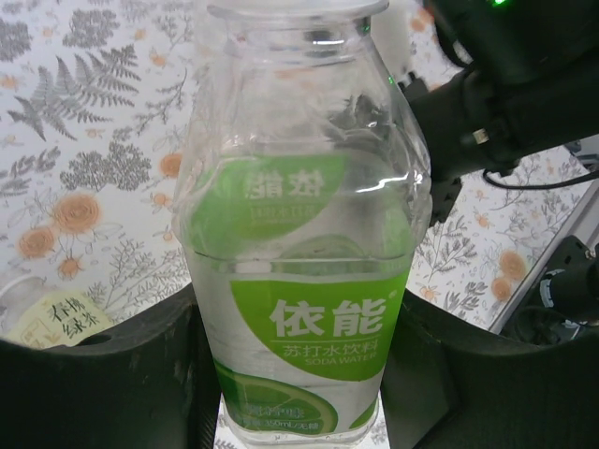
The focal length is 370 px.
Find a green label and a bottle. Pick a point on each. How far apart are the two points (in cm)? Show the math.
Green label: pixel (329, 329), depth ≈ 8.5 cm
Bottle: pixel (302, 196), depth ≈ 7.5 cm
Difference across the image ≈ 3.1 cm
Depth difference = 8.5 - 7.5 = 1.0 cm
Total distance = √(difference across the image² + depth difference²) = √(3.1² + 1.0²) = 3.3 cm
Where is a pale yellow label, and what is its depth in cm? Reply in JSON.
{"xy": [65, 317], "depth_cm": 27.1}
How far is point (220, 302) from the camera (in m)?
0.084
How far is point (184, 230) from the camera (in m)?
0.082
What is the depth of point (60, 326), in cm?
26.7
